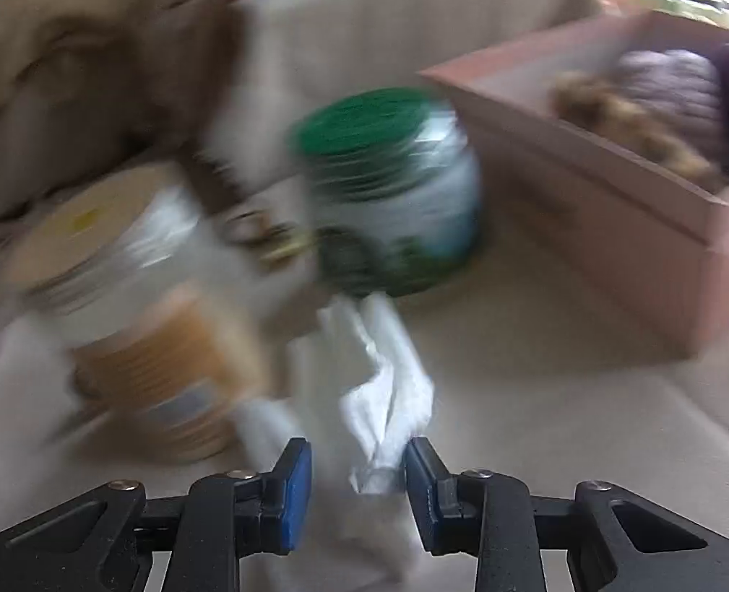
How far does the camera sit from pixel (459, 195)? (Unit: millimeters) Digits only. 220
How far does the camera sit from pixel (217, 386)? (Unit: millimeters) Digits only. 199
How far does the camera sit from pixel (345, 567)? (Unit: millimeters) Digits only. 155
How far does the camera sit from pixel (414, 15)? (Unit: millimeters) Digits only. 339
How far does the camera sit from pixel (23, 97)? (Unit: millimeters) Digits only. 746
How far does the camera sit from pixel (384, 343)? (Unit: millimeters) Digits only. 161
